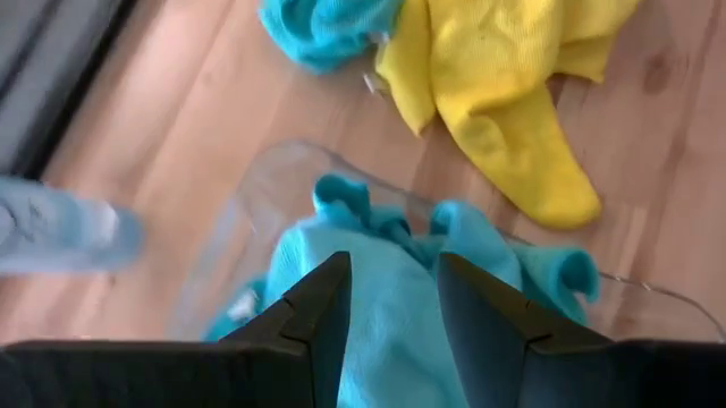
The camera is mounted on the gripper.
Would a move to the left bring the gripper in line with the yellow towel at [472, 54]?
no
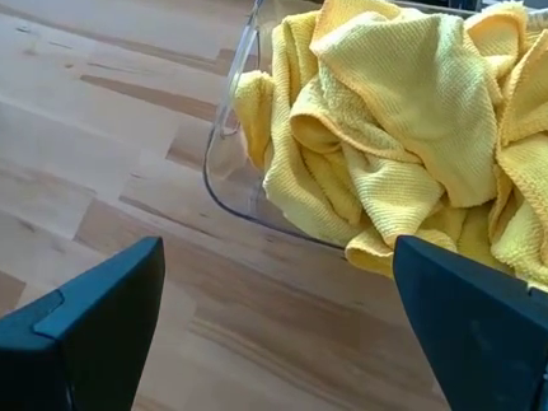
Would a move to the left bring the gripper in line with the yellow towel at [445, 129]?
no
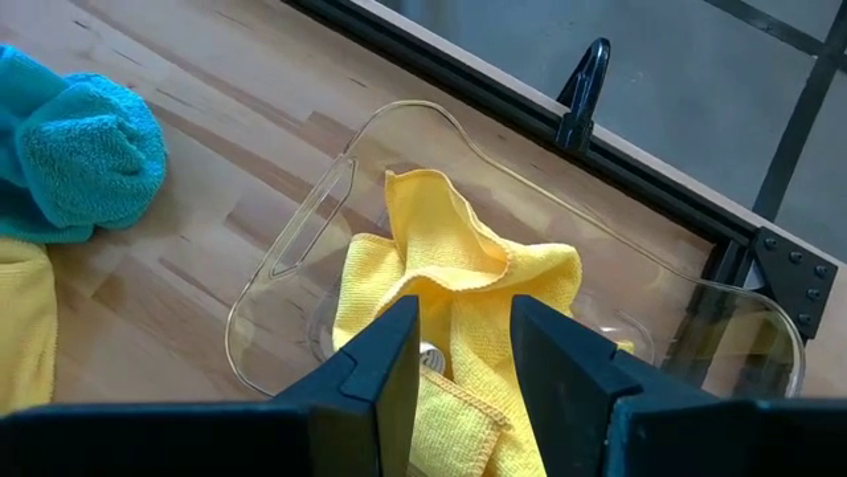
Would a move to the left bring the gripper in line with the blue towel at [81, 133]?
yes
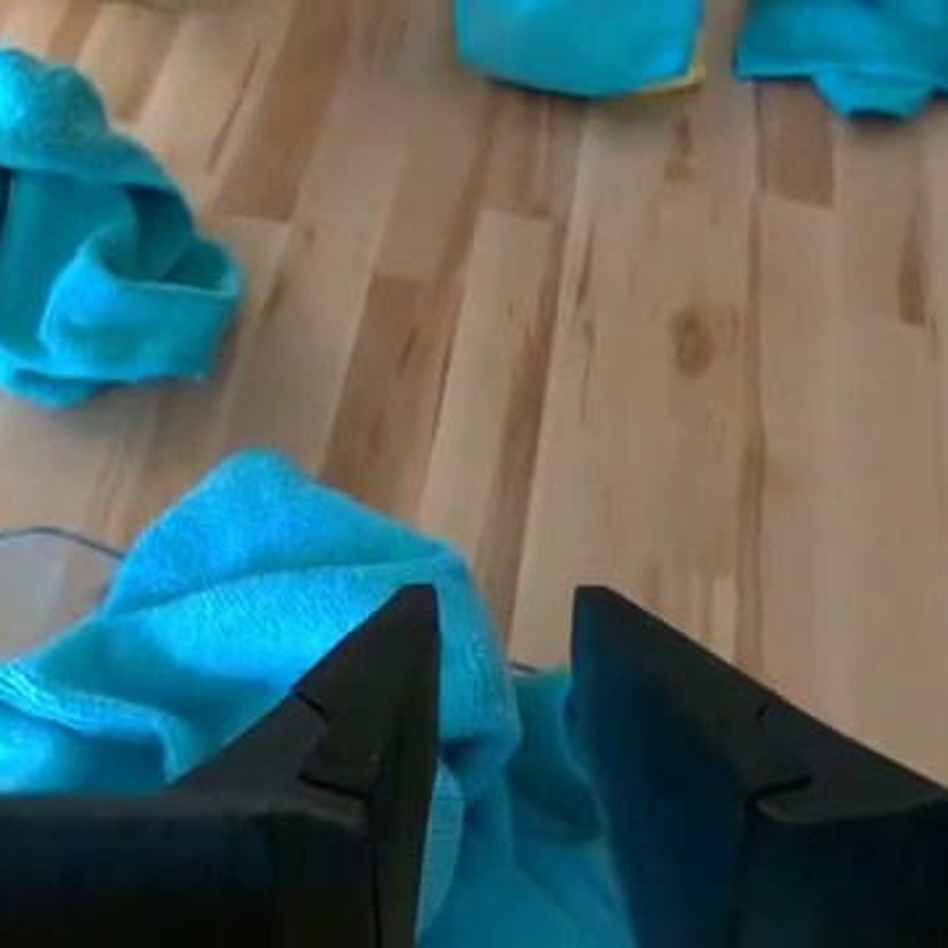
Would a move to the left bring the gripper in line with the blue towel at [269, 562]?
yes
